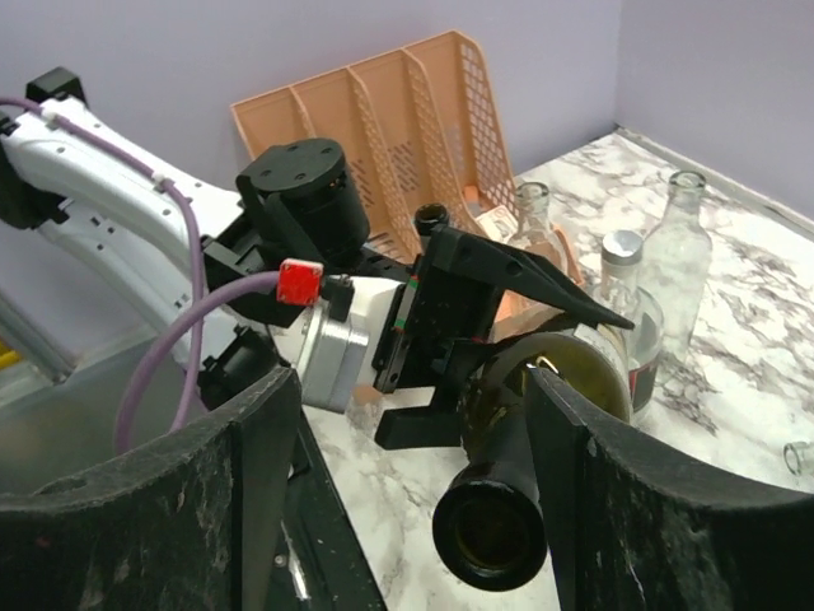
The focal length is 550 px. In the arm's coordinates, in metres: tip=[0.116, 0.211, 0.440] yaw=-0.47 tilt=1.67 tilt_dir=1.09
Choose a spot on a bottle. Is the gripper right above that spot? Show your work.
Bottle: at (627, 299)
Where the gripper would land: below the picture
Gap right in the picture ≈ 0.139 m
Gap up in the picture ≈ 0.265 m
Picture right, in the arm's axes = (cos(yaw), sin(yaw)) = (cos(-0.47), sin(-0.47)) = (0.892, -0.453)
Picture up, in the arm's axes = (-sin(yaw), cos(yaw)) = (0.453, 0.892)
Move = gap right × picture right + gap up × picture up = 0.139 × (0.892, -0.453) + 0.265 × (0.453, 0.892) = (0.244, 0.173) m
Target = tip + move = (0.116, 0.211) + (0.244, 0.173) = (0.360, 0.384) m
Distance to move = √(0.244² + 0.173²) = 0.299 m
Lined up (within 0.02 m)? 0.299 ≥ 0.02, so no
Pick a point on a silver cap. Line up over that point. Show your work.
Silver cap: at (623, 242)
Where the gripper would land: below the picture
Gap right in the picture ≈ 0.135 m
Gap up in the picture ≈ 0.277 m
Picture right, in the arm's axes = (cos(yaw), sin(yaw)) = (cos(-0.47), sin(-0.47)) = (0.892, -0.453)
Picture up, in the arm's axes = (-sin(yaw), cos(yaw)) = (0.453, 0.892)
Move = gap right × picture right + gap up × picture up = 0.135 × (0.892, -0.453) + 0.277 × (0.453, 0.892) = (0.246, 0.186) m
Target = tip + move = (0.116, 0.211) + (0.246, 0.186) = (0.362, 0.397) m
Distance to move = √(0.246² + 0.186²) = 0.308 m
Lined up before moving (within 0.02 m)? 0.308 ≥ 0.02, so no
